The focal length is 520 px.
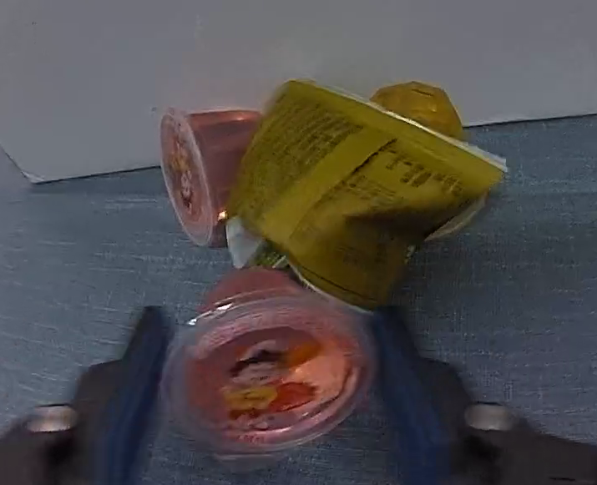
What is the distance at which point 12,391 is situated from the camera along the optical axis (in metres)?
0.148

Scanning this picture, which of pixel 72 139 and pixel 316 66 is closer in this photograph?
pixel 316 66

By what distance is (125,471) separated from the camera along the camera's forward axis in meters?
0.075

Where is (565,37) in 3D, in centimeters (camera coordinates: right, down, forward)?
(8.4, -6.0, 13.4)

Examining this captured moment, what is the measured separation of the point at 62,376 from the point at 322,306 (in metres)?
0.093

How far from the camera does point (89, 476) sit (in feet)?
0.227

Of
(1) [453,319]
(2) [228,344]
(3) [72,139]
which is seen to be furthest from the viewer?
(3) [72,139]

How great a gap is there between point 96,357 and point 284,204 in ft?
0.261

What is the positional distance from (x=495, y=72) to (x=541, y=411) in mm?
101

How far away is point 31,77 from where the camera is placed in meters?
0.156

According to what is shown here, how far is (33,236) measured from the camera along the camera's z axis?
188mm

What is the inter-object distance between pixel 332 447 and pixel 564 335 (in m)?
0.066

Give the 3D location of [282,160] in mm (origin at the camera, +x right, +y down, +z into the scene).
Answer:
(-4, -21, 133)

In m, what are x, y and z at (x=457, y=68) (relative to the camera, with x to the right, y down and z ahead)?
(0.050, -0.053, 0.147)

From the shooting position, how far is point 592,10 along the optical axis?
4.90 inches

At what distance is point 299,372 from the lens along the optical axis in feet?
0.371

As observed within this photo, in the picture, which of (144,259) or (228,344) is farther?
(144,259)

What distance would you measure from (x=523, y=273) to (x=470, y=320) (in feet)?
0.069

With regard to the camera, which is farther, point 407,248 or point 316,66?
point 316,66

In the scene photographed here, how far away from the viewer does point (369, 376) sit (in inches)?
4.52

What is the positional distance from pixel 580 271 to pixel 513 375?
0.036m

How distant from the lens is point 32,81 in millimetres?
158

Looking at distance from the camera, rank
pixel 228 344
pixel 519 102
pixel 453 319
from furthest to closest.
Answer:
pixel 519 102 > pixel 453 319 > pixel 228 344
